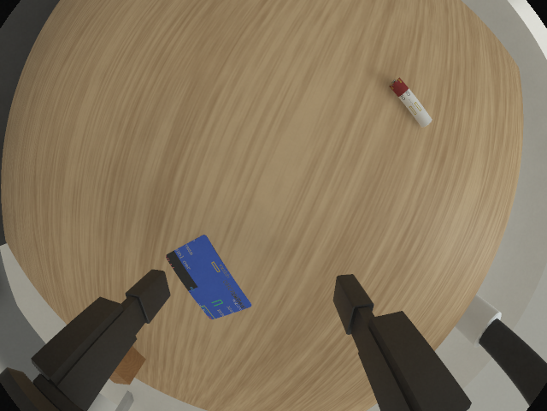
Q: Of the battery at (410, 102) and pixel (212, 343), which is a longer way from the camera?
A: pixel (212, 343)
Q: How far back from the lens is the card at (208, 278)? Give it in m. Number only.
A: 0.180
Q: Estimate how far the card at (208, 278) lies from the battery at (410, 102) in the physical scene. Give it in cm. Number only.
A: 25.2
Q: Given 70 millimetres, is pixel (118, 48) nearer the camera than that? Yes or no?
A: no
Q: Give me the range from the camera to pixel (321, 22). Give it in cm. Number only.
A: 13.6
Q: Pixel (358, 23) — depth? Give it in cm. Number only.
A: 13.4
